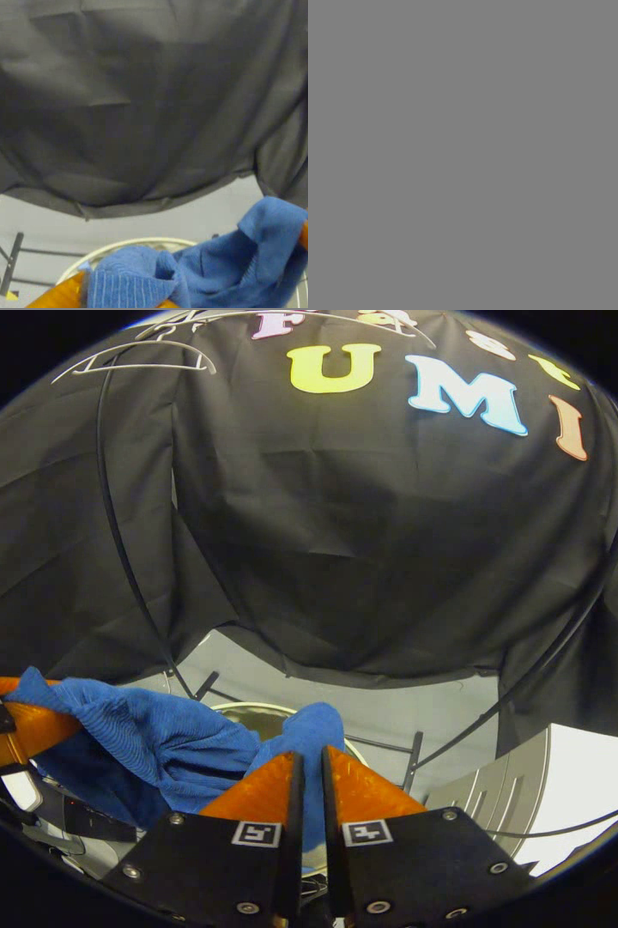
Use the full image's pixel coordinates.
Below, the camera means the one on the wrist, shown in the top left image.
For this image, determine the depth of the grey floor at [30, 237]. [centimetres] Approximately 93.3 centimeters.
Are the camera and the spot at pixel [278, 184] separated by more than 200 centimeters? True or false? False.
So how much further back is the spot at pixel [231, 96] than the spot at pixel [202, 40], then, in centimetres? Approximately 17.1 centimeters.
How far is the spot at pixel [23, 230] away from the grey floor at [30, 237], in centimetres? Approximately 5.8 centimeters.
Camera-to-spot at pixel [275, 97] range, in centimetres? Approximately 98.7 centimeters.
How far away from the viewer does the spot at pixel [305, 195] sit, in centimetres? Approximately 117.2 centimeters.
